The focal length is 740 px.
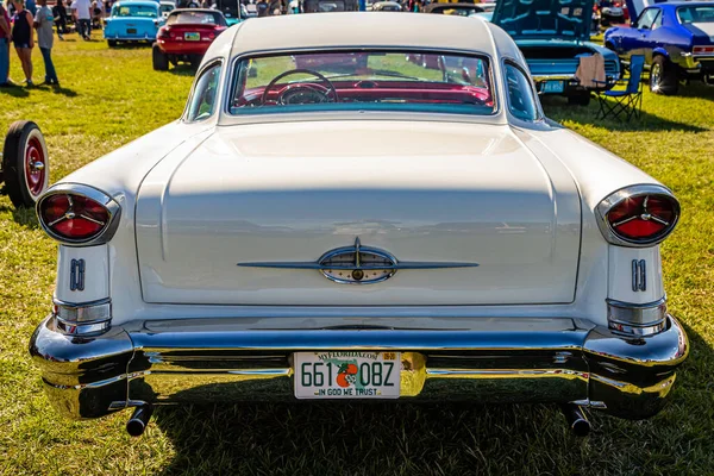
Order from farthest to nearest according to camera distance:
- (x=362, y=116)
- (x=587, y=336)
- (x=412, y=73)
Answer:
(x=412, y=73)
(x=362, y=116)
(x=587, y=336)

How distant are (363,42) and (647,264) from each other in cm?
185

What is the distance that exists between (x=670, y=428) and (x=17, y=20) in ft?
41.3

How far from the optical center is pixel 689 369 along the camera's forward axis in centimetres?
337

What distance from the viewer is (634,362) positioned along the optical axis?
7.22 ft

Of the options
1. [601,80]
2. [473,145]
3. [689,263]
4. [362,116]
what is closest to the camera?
[473,145]

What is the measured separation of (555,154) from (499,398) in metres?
0.93

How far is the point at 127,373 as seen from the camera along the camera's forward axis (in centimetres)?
222

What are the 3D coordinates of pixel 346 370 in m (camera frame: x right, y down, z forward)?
(-0.03, 0.40, 2.24)

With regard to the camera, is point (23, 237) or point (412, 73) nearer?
point (412, 73)

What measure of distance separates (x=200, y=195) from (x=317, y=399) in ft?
2.36

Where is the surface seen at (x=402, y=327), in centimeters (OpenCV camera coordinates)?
(14, 27, 224)

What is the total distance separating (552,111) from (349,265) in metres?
9.01

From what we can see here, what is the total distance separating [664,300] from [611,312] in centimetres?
20

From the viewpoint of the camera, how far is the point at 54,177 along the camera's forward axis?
6.83 meters

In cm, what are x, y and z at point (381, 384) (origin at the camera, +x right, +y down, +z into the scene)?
(7, 45, 225)

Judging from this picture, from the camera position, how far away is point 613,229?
2.23 meters

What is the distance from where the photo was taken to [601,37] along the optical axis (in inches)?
971

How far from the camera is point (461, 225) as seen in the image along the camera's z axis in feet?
7.32

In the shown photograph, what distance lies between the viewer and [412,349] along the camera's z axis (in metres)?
2.19

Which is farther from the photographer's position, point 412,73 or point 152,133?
point 412,73

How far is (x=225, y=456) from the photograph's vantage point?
107 inches

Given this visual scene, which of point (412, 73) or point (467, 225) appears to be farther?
point (412, 73)
